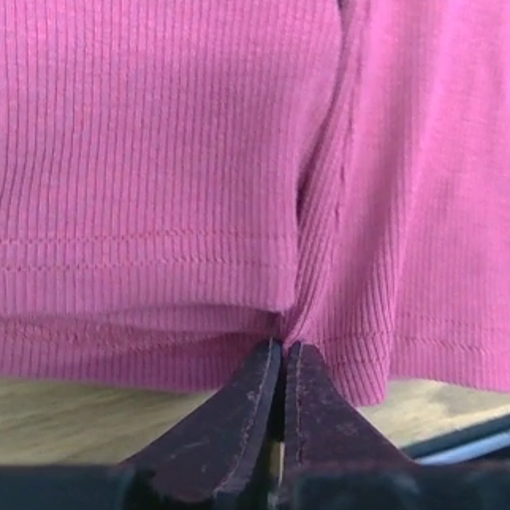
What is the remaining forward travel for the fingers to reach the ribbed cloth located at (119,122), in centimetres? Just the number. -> 2.2
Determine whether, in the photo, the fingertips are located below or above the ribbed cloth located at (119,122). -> below
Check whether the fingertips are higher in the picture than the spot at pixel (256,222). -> no
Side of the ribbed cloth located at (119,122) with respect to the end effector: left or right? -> left
